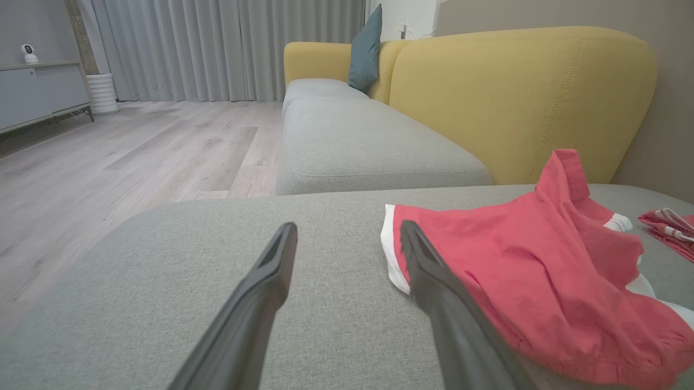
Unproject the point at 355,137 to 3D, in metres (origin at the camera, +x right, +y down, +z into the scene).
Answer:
(0.024, -0.200, 0.757)

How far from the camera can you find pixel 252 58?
10.555ft

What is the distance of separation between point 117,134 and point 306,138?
6.778 feet

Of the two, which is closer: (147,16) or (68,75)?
(68,75)

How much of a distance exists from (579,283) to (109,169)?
1910 mm

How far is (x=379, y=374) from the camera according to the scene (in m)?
0.191

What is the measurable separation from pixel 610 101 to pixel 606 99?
15mm

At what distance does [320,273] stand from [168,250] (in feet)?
0.611

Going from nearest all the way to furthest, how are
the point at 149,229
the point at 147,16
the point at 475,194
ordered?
the point at 149,229
the point at 475,194
the point at 147,16

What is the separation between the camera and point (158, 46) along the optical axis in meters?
2.975

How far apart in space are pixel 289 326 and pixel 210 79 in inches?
149.82

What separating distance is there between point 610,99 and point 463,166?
1.112 feet

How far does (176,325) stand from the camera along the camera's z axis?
0.723 feet

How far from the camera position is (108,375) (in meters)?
0.184

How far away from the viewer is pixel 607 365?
165mm

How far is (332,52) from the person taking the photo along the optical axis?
249.8cm

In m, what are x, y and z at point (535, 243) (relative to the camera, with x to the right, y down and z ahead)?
(0.164, 0.032, 0.226)

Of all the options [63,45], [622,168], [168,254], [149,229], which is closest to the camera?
[168,254]

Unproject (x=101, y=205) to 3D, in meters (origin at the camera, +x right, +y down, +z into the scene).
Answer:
(-1.031, -0.006, 1.077)

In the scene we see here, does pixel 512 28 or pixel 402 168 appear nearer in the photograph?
pixel 402 168

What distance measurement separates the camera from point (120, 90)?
10.211 ft

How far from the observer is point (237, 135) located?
80.60 inches

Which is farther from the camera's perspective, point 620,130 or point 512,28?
point 512,28
